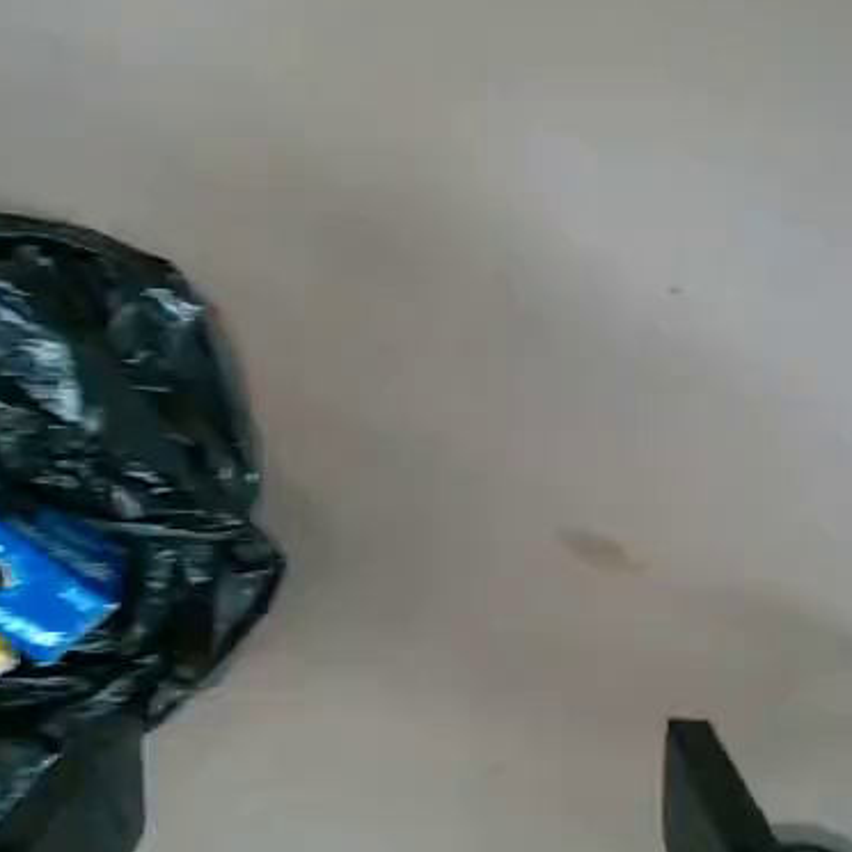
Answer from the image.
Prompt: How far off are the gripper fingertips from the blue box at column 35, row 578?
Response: Distance is 39.0 centimetres.

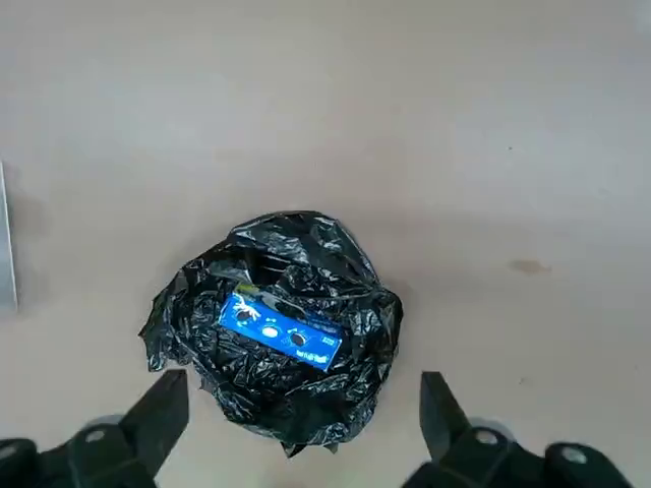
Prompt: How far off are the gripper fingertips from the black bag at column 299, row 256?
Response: Distance is 36.2 centimetres.

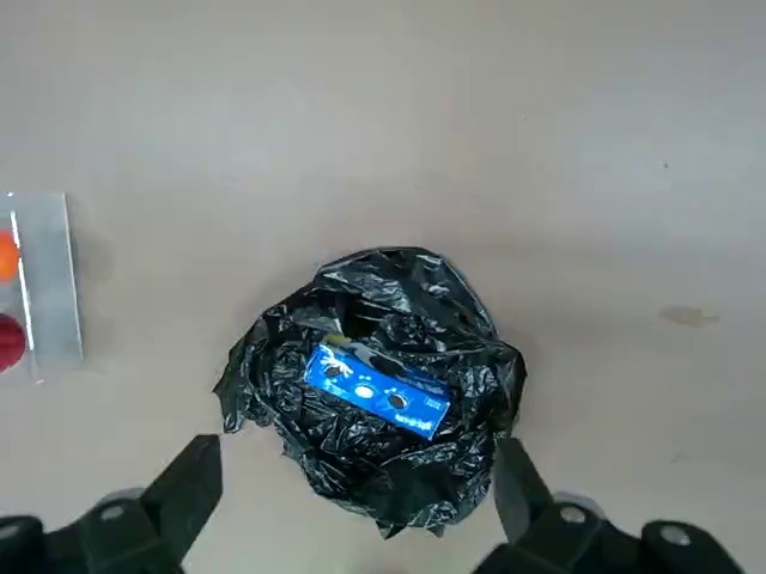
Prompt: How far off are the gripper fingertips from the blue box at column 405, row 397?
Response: Distance is 41.9 centimetres.

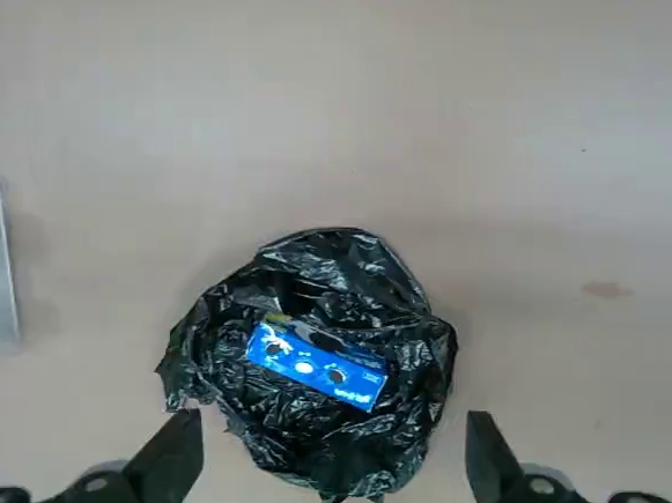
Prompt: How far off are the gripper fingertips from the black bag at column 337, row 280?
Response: Distance is 35.2 centimetres.

